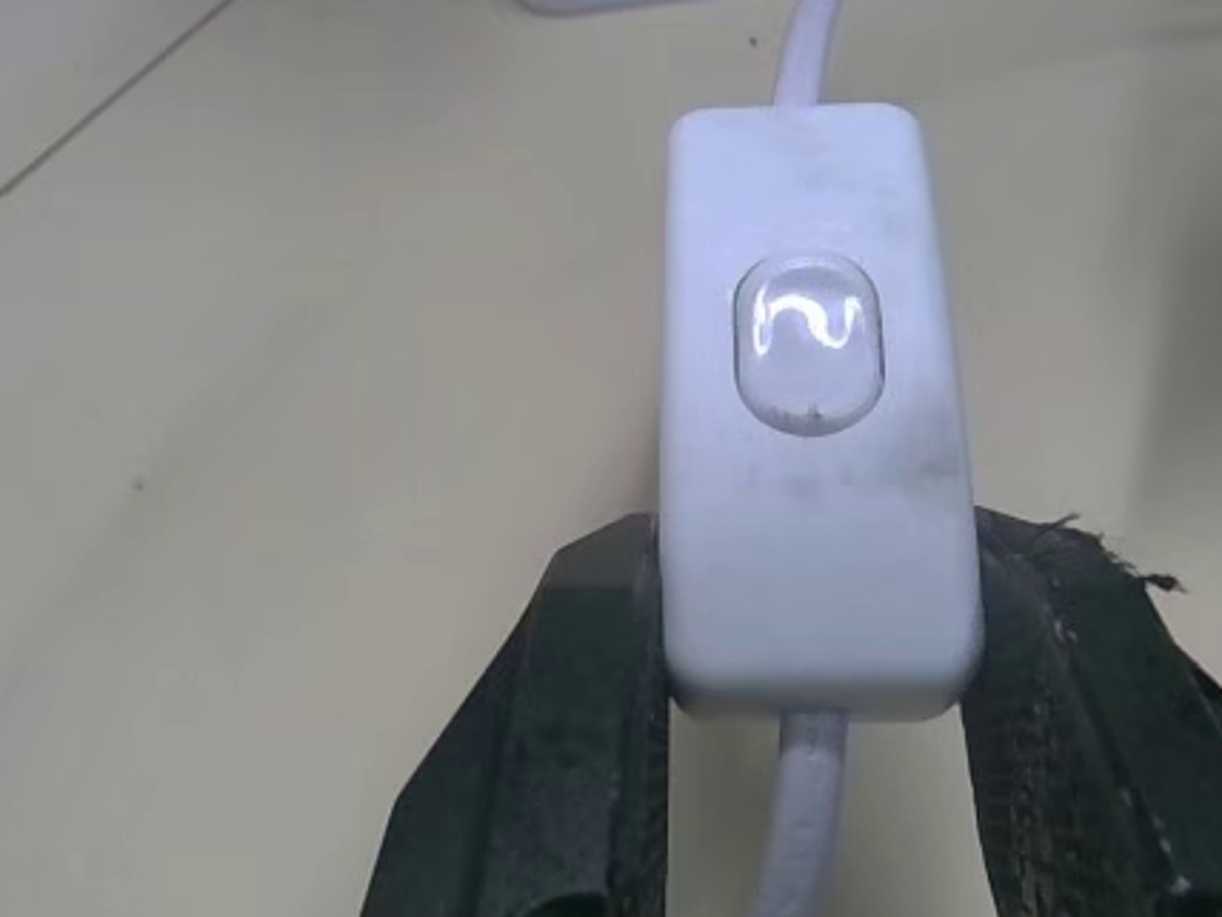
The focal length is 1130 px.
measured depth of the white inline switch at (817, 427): 9 cm
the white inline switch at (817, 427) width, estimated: 2 cm
